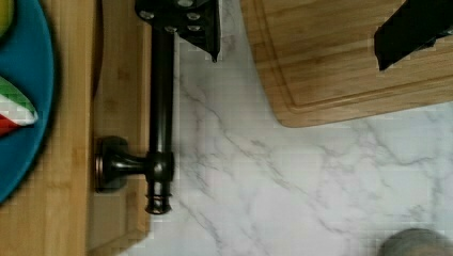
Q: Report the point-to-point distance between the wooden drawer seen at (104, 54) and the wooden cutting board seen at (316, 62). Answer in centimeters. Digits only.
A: 21.3
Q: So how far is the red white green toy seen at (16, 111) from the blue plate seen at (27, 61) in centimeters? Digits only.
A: 4.9
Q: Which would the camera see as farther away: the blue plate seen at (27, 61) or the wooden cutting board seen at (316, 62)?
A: wooden cutting board
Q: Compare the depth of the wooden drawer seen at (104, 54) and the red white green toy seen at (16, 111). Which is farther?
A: wooden drawer
